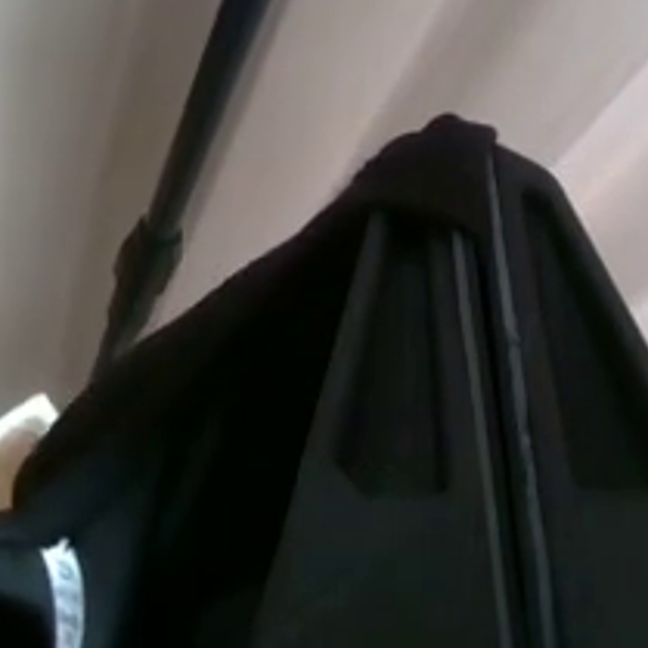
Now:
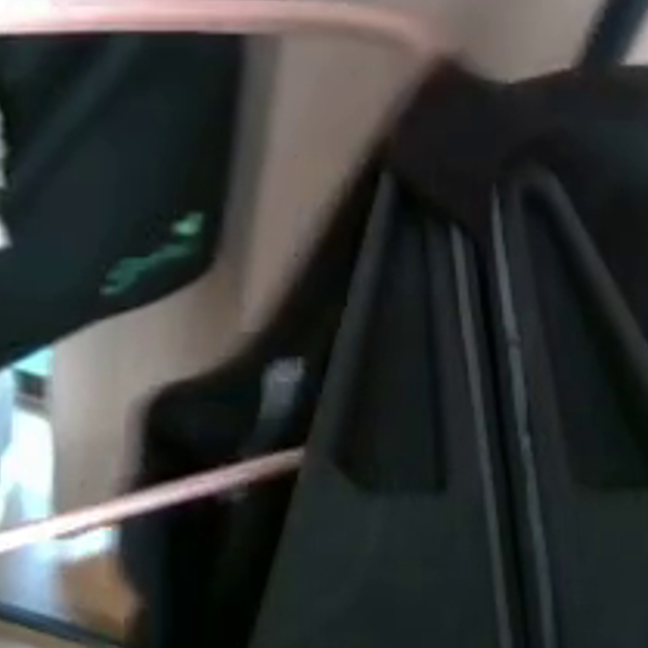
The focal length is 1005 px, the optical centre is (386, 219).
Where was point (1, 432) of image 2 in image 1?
out of view
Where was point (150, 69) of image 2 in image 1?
out of view
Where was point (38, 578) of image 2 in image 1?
out of view
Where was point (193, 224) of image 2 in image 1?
out of view
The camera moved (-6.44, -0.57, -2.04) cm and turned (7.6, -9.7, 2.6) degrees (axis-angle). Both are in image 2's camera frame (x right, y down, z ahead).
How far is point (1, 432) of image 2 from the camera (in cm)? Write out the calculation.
In image 1: out of view, so can't triangulate
Depth ≈ 120.8 cm
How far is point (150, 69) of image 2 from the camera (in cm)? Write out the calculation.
In image 1: out of view, so can't triangulate
Depth ≈ 64.9 cm
